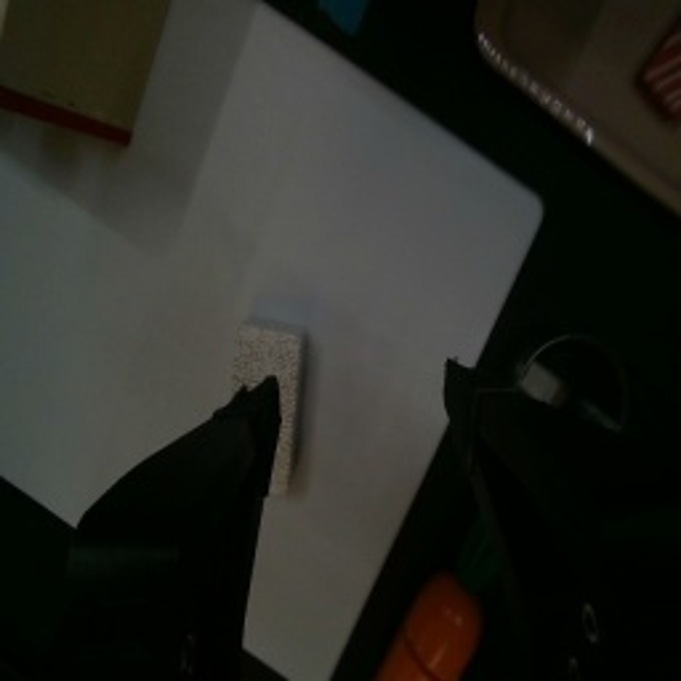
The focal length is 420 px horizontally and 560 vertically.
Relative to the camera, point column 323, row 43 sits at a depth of 9.4 inches.
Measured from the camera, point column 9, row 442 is 11.1 inches away.
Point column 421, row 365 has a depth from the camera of 9.8 inches.
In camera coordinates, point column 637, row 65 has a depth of 8.9 inches.
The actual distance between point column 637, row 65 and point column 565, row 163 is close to 2.1 inches.
